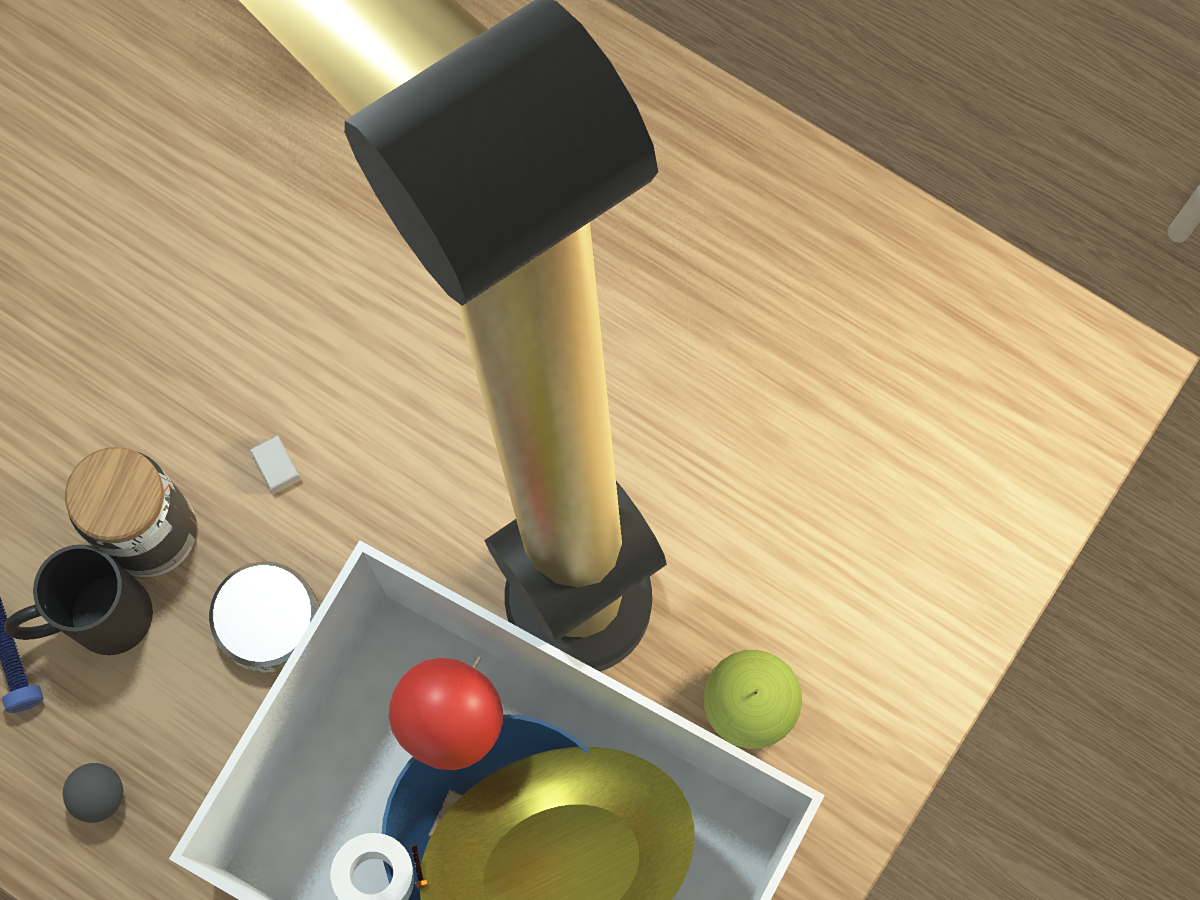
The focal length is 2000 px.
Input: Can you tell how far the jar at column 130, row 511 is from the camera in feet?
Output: 4.9 ft
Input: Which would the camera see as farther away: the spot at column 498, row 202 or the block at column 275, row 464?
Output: the block at column 275, row 464
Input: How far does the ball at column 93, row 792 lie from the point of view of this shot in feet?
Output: 5.0 ft
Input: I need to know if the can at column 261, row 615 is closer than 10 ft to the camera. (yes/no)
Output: yes
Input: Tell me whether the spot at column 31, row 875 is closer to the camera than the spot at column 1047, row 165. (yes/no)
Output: yes
